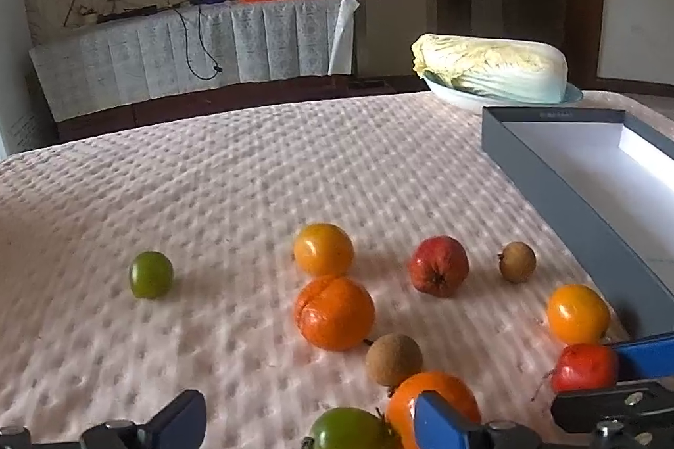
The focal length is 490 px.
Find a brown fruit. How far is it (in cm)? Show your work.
Position in the image: (394, 359)
Opposite edges: (369, 375), (417, 343)
Size in the image = √((417 − 369)² + (375 − 343)²) = 58 px
True size ≈ 2.7 cm
Distance = focal length × true size / size in the image = 490 × 2.7 / 58 = 22.8 cm
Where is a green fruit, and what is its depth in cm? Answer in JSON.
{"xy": [346, 442], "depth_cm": 17.9}
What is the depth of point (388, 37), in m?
2.050
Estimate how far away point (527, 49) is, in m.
0.498
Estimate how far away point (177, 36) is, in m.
1.575
